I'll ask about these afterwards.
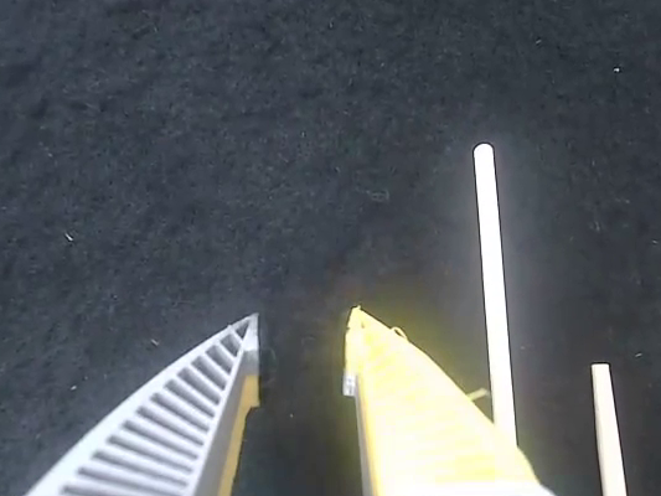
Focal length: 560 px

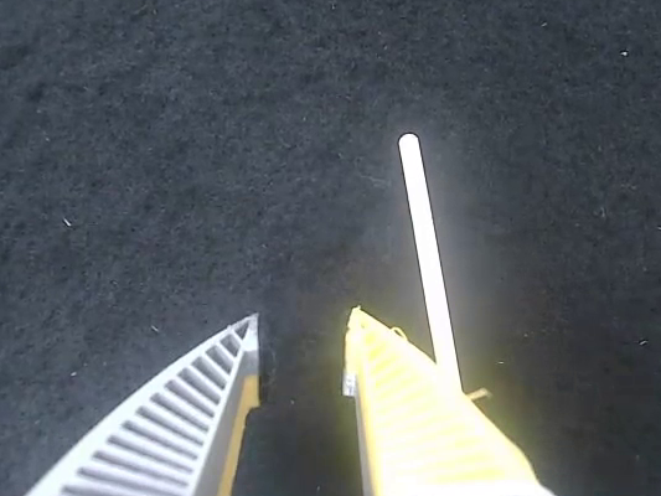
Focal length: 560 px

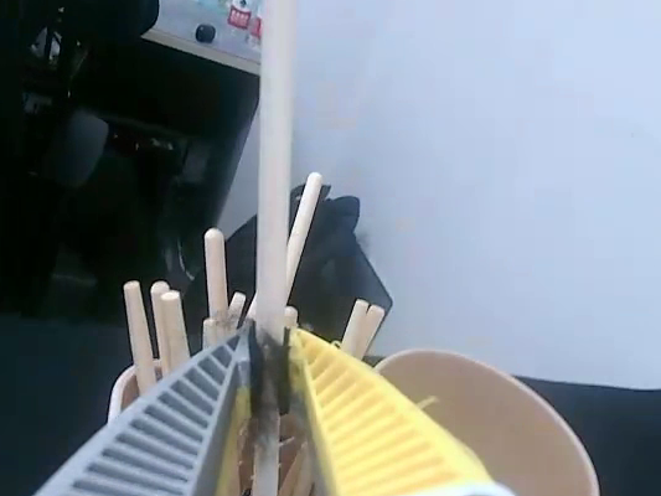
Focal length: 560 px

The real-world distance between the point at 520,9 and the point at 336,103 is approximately 47 centimetres.
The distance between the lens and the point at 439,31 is 102 centimetres.
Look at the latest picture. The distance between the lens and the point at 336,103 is 126 centimetres.
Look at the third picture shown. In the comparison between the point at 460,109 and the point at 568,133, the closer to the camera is the point at 568,133.
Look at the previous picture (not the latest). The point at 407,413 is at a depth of 10 centimetres.
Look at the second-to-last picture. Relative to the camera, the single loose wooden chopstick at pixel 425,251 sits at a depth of 18 centimetres.
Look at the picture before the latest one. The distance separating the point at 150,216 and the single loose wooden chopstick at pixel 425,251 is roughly 8 centimetres.
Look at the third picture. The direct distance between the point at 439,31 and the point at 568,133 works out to 36 centimetres.
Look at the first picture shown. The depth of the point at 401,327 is 17 centimetres.
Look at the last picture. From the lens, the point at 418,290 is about 100 centimetres away.
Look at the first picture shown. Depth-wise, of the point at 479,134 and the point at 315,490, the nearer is the point at 315,490.
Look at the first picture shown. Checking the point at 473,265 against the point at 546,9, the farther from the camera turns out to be the point at 546,9.
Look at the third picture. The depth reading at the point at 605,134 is 74 centimetres.
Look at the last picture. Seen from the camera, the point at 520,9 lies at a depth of 88 centimetres.
